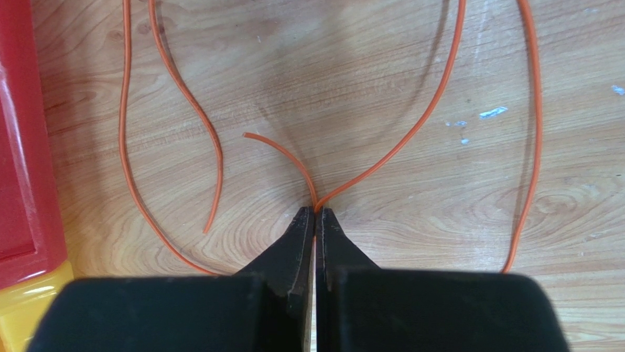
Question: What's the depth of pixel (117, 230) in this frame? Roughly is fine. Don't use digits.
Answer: seventeen centimetres

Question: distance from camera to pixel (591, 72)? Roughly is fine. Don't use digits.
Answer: eleven centimetres

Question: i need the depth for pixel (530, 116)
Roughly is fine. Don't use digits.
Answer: twelve centimetres

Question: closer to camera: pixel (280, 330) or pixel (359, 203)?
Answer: pixel (280, 330)

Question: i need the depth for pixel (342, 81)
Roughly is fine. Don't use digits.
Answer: twelve centimetres

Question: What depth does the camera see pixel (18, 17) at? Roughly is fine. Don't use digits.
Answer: nine centimetres

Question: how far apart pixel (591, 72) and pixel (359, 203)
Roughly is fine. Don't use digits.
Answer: nine centimetres

